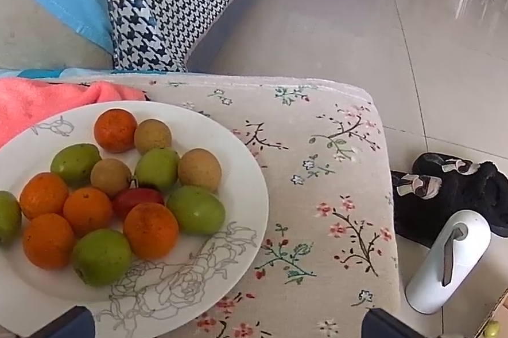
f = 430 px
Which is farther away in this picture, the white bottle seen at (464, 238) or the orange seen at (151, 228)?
The white bottle.
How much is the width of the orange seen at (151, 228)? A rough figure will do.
3 cm.
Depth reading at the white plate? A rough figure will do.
23 cm.
